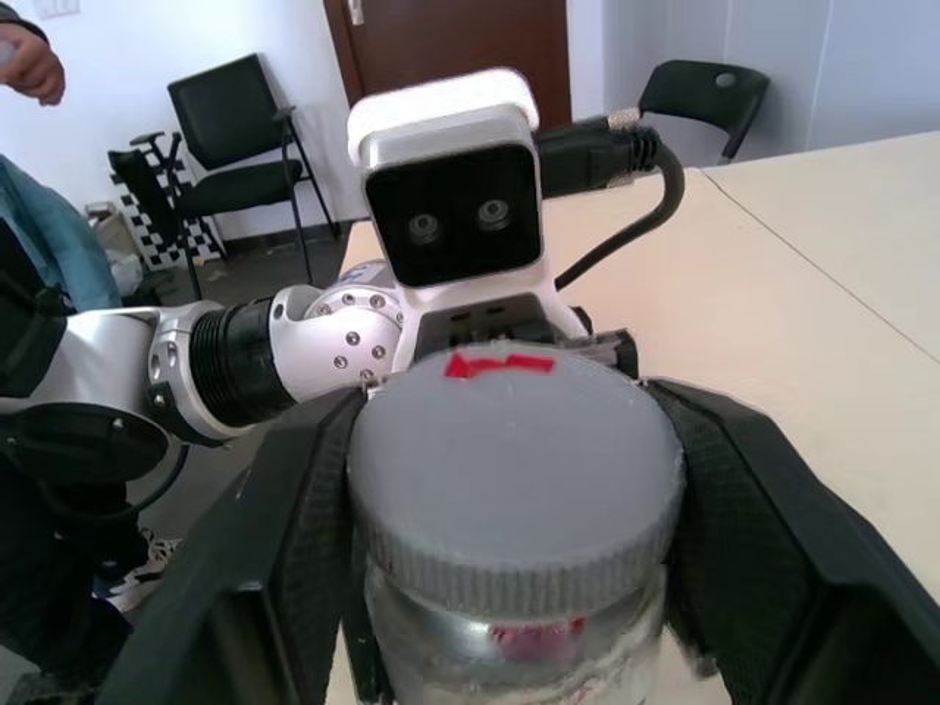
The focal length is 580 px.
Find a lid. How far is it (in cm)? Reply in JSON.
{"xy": [517, 469], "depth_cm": 7.6}
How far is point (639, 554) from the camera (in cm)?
6.8
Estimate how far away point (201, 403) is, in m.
0.244
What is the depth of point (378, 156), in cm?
12.7
